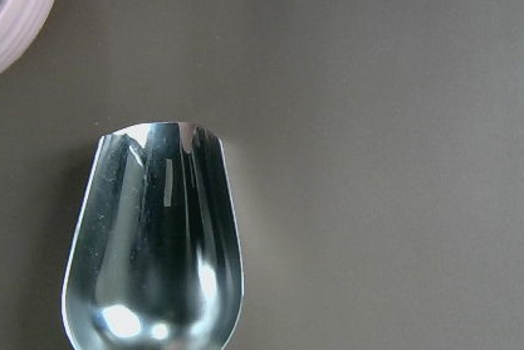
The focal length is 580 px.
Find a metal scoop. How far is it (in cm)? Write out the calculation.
Pixel: (153, 270)
Edge pixels: (63, 310), (239, 310)
Apparent size = 239 - 63 = 176 px
Real size ≈ 9.4 cm
Depth = focal length * real size / apparent size = 580 * 9.4 / 176 = 31.0 cm
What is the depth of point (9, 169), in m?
0.35
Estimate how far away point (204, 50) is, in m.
0.35
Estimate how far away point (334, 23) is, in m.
0.35
